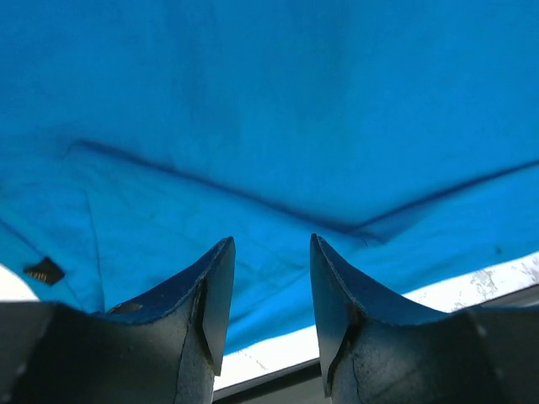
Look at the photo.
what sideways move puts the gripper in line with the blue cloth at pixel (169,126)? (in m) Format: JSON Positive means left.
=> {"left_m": 0.05}
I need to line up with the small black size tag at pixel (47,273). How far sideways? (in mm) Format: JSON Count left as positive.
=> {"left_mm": 140}
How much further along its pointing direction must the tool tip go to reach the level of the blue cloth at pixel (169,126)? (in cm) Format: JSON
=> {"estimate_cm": 7}
